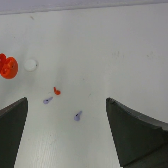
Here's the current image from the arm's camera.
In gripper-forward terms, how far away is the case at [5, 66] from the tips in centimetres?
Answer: 13 cm
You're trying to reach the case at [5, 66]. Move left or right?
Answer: left
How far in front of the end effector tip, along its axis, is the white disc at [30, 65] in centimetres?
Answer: 29 cm
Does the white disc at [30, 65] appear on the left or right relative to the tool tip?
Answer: left
